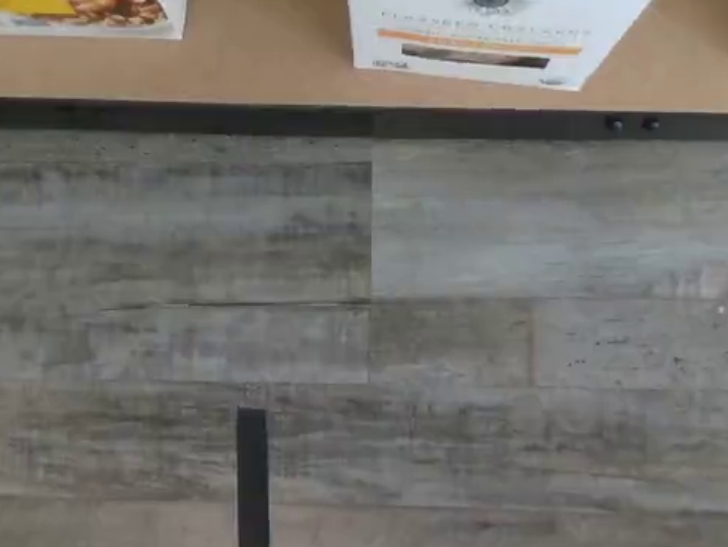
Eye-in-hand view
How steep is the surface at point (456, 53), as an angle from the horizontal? 89 degrees.
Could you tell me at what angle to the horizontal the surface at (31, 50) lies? 0 degrees.
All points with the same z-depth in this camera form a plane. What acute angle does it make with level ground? 2 degrees.
